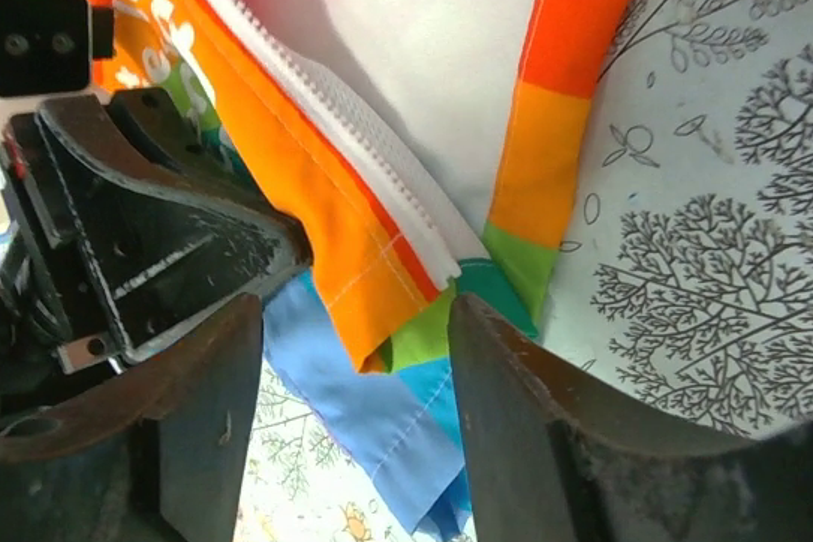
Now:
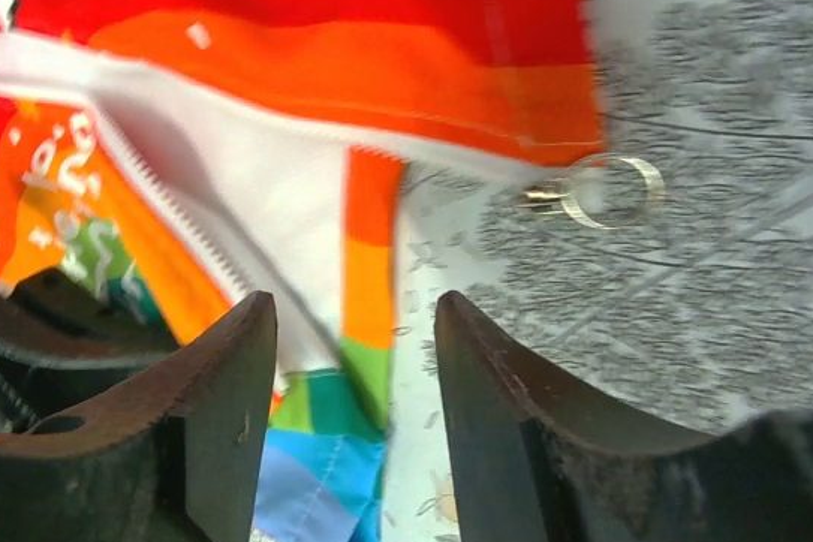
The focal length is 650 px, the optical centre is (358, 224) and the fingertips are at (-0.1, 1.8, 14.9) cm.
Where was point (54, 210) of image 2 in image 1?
[143, 46]
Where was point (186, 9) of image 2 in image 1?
out of view
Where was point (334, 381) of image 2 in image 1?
[480, 272]
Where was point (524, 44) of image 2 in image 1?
out of view
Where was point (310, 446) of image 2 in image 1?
[417, 364]
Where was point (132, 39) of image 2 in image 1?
out of view
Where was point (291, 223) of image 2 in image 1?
[440, 66]
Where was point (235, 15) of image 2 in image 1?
out of view
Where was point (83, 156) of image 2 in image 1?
out of view
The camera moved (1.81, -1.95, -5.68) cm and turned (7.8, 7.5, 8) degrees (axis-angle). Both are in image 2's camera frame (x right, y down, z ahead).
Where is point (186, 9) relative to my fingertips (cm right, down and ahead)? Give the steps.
Same point in image 1: out of view, so can't triangulate
Depth ≈ 21.2 cm
Right of the camera = (x - centre x) × depth / focal length = (186 - 358) × 21.2 / 650 = -5.6 cm
Down from the camera = (y - centre y) × depth / focal length = (9 - 224) × 21.2 / 650 = -7.0 cm
From the fingertips = (right, down, depth) - fingertips = (-5.6, -7.0, 21.2) - (-0.1, 1.8, 14.9) = (-5.5, -8.8, 6.3) cm
If I closed now, would that point be between the fingertips? no
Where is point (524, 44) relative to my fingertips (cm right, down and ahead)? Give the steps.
Same point in image 1: out of view, so can't triangulate
Depth ≈ 15.1 cm
Right of the camera = (x - centre x) × depth / focal length = (524 - 358) × 15.1 / 650 = 3.9 cm
Down from the camera = (y - centre y) × depth / focal length = (44 - 224) × 15.1 / 650 = -4.2 cm
From the fingertips = (right, down, depth) - fingertips = (3.9, -4.2, 15.1) - (-0.1, 1.8, 14.9) = (4.0, -6.0, 0.2) cm
If I closed now, would that point be between the fingertips? no
